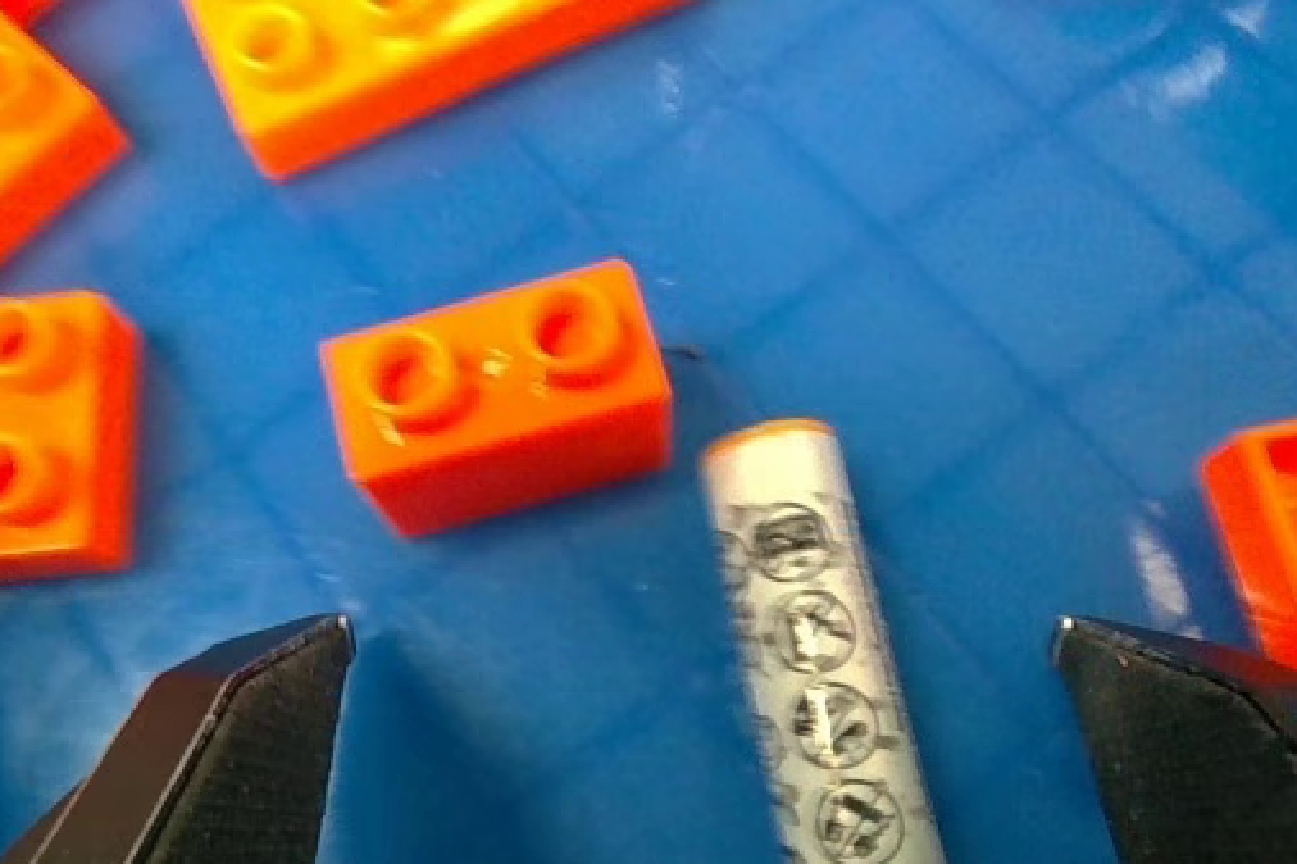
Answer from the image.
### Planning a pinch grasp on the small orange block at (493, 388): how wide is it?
roughly 2 centimeters

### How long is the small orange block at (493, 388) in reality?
3 centimeters or so.

